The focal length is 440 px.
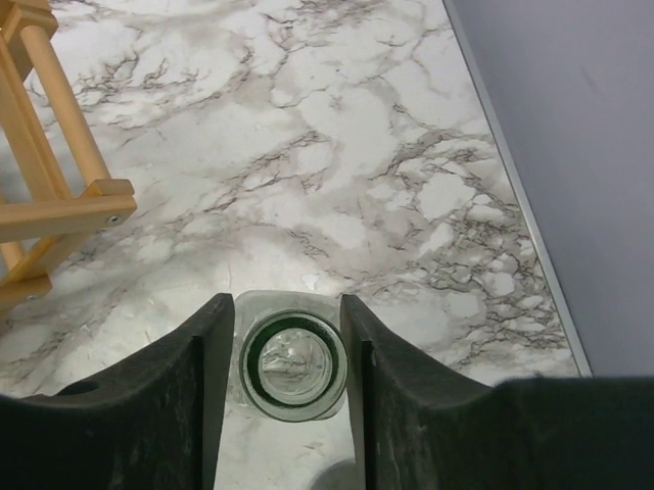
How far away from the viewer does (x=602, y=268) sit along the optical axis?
410 millimetres

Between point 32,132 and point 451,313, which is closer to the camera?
point 32,132

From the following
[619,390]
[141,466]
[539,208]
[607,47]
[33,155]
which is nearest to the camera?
[619,390]

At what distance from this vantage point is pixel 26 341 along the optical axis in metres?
0.34

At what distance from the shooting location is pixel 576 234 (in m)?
0.42

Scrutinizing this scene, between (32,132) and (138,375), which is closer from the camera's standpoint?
(138,375)

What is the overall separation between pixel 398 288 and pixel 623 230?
19.5 cm

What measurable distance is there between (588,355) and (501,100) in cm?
27.0

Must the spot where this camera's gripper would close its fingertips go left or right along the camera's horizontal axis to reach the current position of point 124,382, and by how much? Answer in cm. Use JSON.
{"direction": "left", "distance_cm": 2.3}

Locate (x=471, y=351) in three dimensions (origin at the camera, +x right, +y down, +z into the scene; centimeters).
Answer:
(12.7, 9.4, 39.6)

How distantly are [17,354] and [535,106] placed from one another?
507 mm

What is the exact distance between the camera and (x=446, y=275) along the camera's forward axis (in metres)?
0.41

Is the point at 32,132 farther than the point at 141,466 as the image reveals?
Yes

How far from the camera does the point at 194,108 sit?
1.302 ft

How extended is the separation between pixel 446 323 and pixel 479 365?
4.7cm

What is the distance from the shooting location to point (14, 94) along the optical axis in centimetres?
21.5

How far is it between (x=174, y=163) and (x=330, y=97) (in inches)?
6.23

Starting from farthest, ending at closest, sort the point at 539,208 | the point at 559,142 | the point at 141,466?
the point at 539,208
the point at 559,142
the point at 141,466

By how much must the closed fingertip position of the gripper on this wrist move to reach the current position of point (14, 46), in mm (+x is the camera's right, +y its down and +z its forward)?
(-150, -124, 73)

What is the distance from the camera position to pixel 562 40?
0.40m

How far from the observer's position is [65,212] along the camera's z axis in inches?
7.33

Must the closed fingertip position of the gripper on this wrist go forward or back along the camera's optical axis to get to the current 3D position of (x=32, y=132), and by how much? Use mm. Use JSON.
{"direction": "forward", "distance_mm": 64}

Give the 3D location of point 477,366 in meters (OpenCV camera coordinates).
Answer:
(0.132, 0.107, 0.394)

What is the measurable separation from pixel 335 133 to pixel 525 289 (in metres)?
0.23

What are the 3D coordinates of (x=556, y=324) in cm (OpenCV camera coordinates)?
(21.0, 7.3, 41.5)

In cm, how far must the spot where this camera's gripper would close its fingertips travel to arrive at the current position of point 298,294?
23.0

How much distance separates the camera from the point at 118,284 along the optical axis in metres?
0.35
